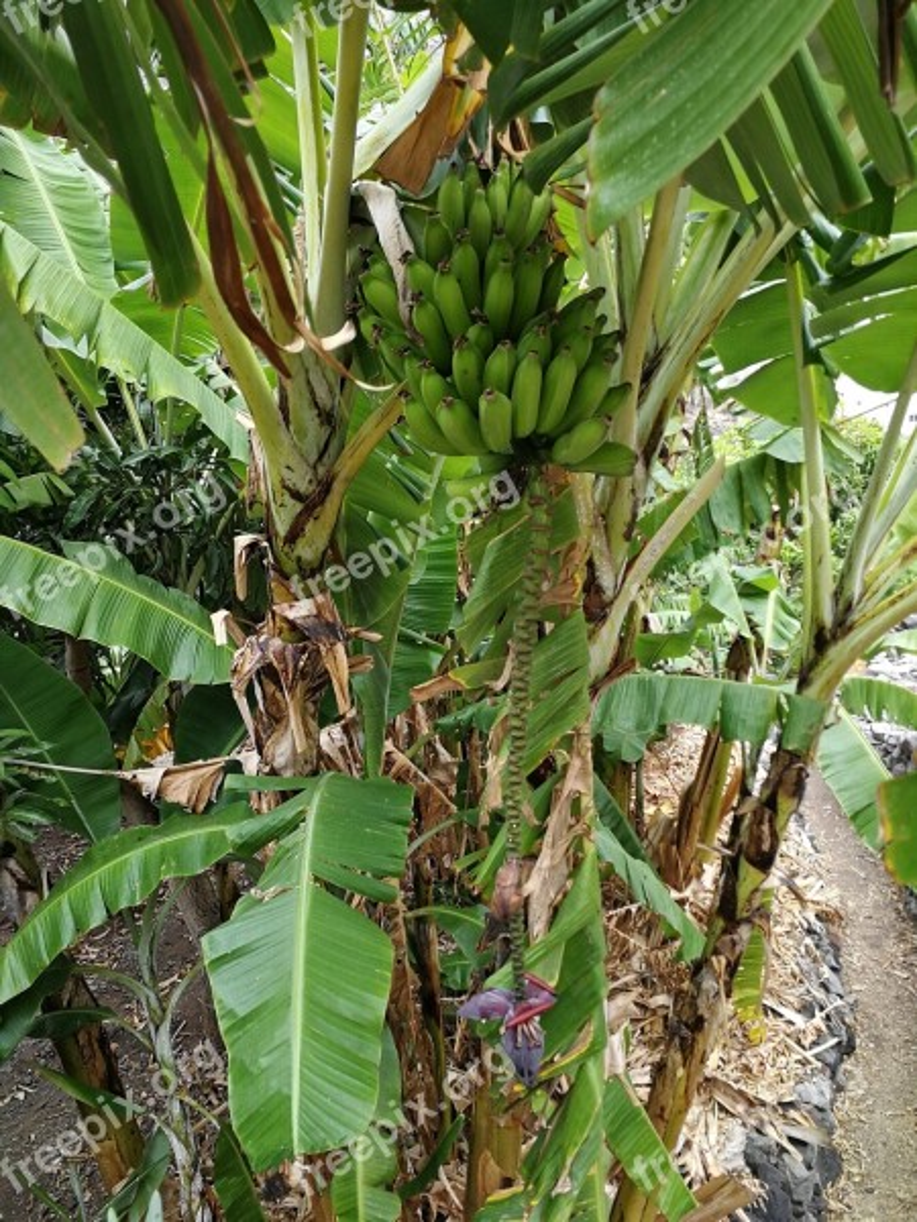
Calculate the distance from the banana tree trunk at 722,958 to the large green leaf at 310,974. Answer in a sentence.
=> The distance of the banana tree trunk at 722,958 from the large green leaf at 310,974 is about 111.8 centimeters.
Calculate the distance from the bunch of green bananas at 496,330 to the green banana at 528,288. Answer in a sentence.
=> The distance of the bunch of green bananas at 496,330 from the green banana at 528,288 is about 7.1 centimeters.
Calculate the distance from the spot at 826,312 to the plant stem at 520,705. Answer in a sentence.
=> The distance of the spot at 826,312 from the plant stem at 520,705 is about 118.2 centimeters.
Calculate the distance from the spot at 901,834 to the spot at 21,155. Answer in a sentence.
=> The distance of the spot at 901,834 from the spot at 21,155 is about 272.5 centimeters.
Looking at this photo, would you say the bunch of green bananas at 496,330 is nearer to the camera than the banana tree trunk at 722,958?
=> yes
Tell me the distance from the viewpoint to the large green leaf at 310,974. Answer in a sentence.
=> The depth of the large green leaf at 310,974 is 146.2 centimeters.
